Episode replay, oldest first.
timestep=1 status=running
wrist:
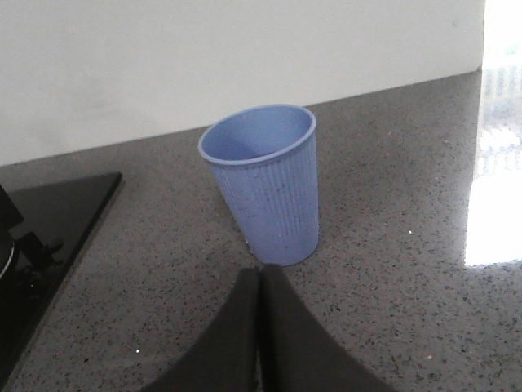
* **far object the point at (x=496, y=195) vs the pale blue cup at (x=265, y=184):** point at (x=496, y=195)
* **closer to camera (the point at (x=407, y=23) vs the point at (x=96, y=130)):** point at (x=407, y=23)
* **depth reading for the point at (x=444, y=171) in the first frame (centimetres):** 36.3
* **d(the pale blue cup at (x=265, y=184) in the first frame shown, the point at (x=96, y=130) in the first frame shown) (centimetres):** 40.9
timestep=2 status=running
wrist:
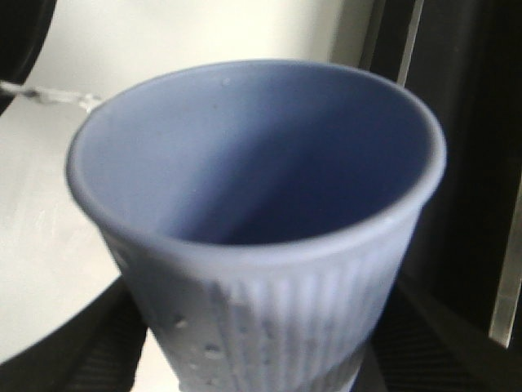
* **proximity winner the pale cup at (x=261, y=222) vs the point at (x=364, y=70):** pale cup at (x=261, y=222)
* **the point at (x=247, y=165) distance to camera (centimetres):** 13.9
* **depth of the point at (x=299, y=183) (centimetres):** 13.9
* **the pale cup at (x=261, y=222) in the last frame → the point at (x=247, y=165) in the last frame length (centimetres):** 2.5
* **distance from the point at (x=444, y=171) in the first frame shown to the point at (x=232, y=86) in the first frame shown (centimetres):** 29.1
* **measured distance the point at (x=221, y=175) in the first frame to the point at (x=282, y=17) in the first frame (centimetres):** 30.5
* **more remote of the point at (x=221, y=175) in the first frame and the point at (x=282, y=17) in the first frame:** point at (x=282, y=17) in the first frame
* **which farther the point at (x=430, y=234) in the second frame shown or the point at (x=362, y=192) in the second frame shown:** point at (x=430, y=234) in the second frame shown
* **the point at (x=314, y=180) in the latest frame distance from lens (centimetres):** 13.5
